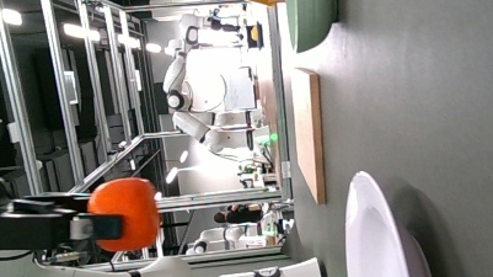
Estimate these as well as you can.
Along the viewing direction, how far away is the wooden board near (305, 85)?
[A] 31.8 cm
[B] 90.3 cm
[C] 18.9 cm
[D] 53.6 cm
B
